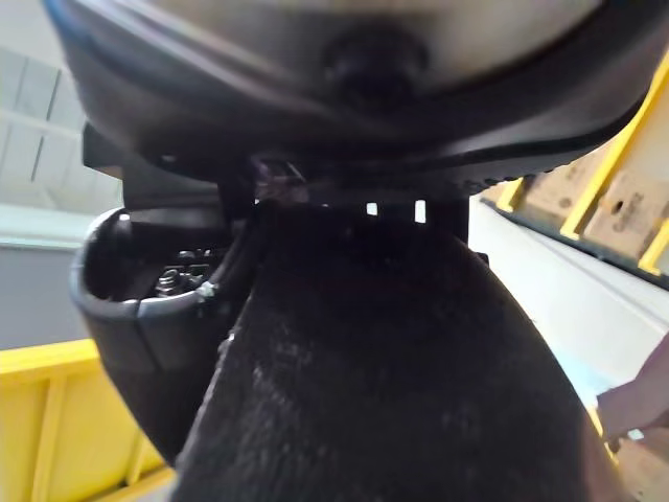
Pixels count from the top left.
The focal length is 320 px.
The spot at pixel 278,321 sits 0.066 meters from the camera.
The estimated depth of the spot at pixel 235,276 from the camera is 0.071 meters.
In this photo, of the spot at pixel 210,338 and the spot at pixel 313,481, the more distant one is the spot at pixel 210,338.
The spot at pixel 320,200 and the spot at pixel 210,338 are 0.040 meters apart.
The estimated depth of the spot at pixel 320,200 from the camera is 0.077 meters.
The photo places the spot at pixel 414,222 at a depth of 0.092 meters.
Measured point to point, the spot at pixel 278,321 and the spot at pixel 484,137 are 0.055 meters apart.
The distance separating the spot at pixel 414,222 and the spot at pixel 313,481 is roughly 0.067 meters.
